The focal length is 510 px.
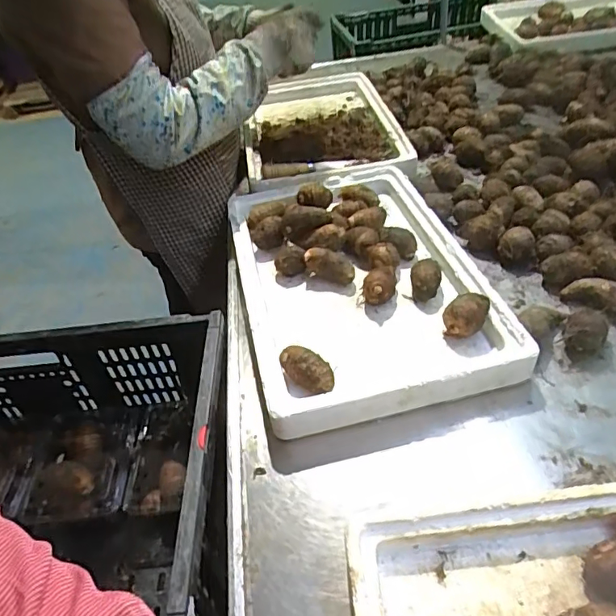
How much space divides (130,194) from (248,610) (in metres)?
0.75

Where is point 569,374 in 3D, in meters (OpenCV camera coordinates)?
(0.299, 0.076, 0.585)

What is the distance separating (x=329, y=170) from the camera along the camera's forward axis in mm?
904

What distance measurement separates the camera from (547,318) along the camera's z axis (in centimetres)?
62.0

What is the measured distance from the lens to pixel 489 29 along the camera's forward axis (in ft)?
4.78

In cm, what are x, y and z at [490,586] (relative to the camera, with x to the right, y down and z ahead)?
(14.9, 22.7, 41.7)

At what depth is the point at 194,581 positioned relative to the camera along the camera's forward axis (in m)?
0.44

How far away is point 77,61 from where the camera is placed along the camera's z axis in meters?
0.67

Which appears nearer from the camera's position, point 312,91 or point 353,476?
point 353,476

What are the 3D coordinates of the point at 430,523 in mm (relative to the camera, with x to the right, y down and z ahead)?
(102, 180, 427)

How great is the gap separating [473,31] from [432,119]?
0.79 meters

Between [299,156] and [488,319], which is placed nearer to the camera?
[488,319]

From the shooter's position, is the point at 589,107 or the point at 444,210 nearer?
the point at 444,210

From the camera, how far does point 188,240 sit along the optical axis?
99.3 cm

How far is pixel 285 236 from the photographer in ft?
2.54

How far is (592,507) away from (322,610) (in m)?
0.24

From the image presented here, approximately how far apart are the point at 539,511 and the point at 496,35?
1396 millimetres

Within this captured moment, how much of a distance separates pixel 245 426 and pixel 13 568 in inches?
12.18

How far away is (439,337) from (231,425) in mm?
268

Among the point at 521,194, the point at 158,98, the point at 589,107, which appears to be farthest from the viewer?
the point at 589,107

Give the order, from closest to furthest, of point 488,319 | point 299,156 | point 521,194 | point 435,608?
point 435,608
point 488,319
point 521,194
point 299,156

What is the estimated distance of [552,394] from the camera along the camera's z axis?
0.56 m

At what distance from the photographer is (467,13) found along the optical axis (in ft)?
6.69
